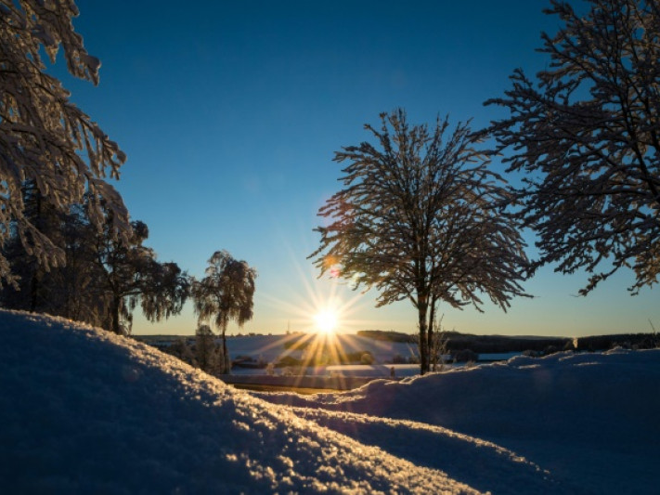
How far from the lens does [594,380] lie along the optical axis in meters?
5.71

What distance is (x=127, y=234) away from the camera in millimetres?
5845

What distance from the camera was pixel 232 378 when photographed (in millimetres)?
20680

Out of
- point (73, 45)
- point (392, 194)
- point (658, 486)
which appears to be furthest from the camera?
point (392, 194)

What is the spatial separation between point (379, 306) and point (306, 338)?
150 ft

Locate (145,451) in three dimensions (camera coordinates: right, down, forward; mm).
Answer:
(-652, 723, 1719)

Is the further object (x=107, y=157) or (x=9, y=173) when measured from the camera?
(x=107, y=157)

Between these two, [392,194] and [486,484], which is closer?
[486,484]

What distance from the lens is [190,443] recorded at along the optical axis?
186 cm

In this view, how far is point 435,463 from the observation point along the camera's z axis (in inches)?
124

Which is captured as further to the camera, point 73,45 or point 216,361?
point 216,361

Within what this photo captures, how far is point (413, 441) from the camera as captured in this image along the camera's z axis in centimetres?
356

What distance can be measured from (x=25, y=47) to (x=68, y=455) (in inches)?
256

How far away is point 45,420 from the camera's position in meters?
1.73

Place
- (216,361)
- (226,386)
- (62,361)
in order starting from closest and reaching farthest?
(62,361), (226,386), (216,361)

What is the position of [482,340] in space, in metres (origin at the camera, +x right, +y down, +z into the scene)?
(12.87, 7.84, 40.65)

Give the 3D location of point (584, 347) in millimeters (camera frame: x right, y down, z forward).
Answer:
(16037, 6320, 30261)

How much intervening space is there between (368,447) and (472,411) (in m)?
3.20

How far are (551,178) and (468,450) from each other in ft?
23.6

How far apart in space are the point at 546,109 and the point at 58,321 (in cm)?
937

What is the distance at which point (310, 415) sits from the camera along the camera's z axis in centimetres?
388

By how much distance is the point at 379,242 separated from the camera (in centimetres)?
1259

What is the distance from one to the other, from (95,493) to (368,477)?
3.87 feet
